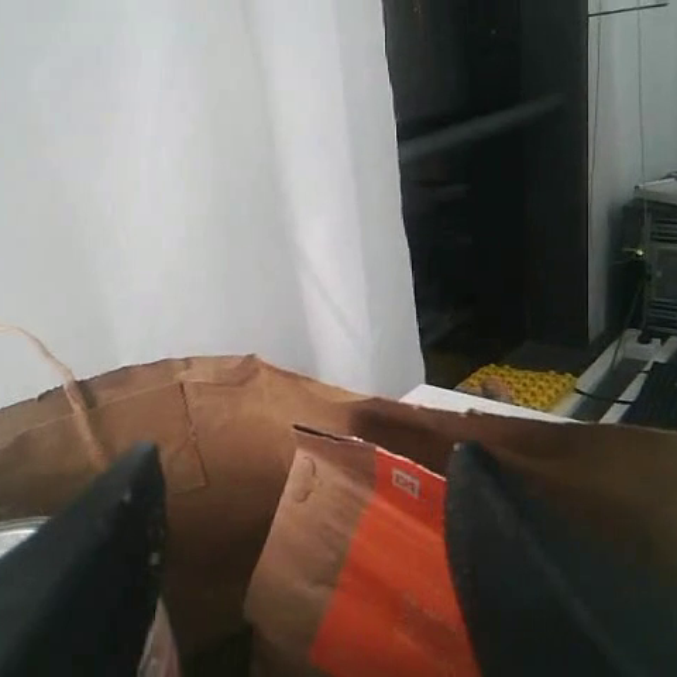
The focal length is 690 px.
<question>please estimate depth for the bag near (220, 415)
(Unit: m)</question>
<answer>0.273 metres</answer>
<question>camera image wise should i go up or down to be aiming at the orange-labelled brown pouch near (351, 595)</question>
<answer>down</answer>
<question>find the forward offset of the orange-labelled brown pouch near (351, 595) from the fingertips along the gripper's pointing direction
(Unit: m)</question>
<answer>0.076 metres</answer>
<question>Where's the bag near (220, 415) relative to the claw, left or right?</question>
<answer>left</answer>
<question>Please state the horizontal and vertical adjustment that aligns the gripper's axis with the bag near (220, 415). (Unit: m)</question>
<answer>0.032 metres to the left / 0.064 metres down</answer>
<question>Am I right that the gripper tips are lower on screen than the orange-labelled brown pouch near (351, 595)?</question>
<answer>no</answer>
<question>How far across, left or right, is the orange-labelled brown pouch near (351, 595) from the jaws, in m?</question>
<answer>0.016 metres to the right</answer>
